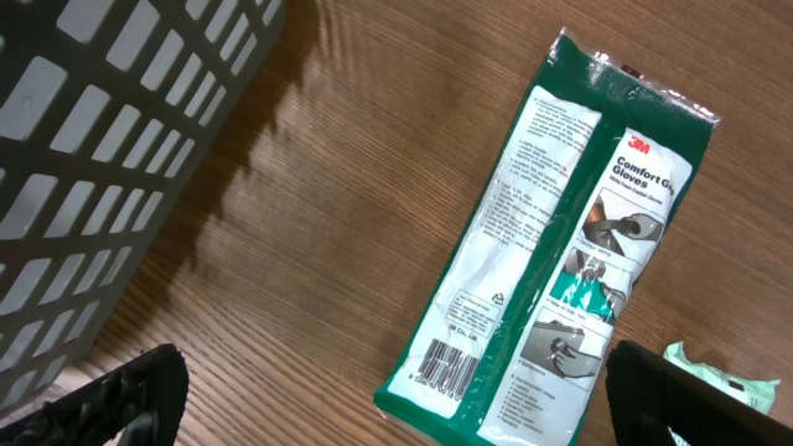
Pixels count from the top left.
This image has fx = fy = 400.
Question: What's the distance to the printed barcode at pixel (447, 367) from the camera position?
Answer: Roughly 270 mm

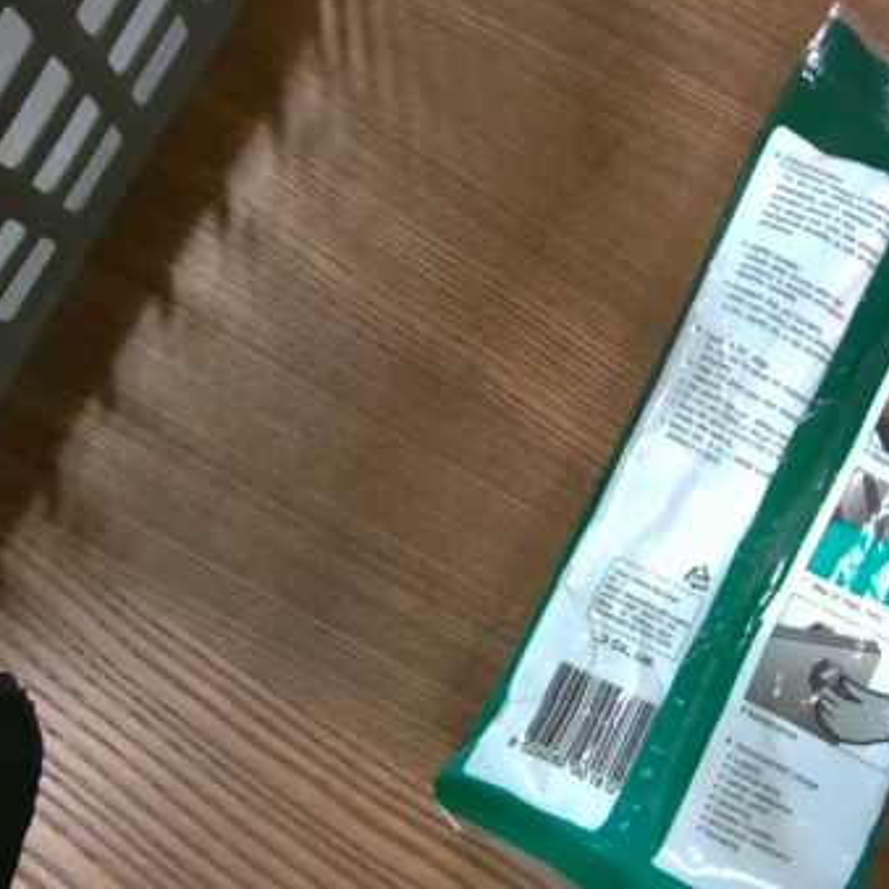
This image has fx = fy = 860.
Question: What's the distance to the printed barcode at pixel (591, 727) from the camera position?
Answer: Roughly 270 mm

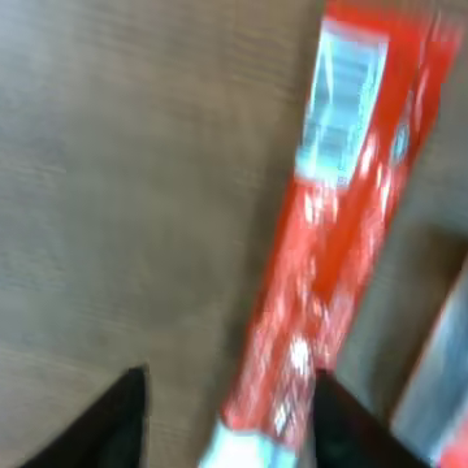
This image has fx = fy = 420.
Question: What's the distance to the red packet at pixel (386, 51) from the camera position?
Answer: Roughly 96 mm

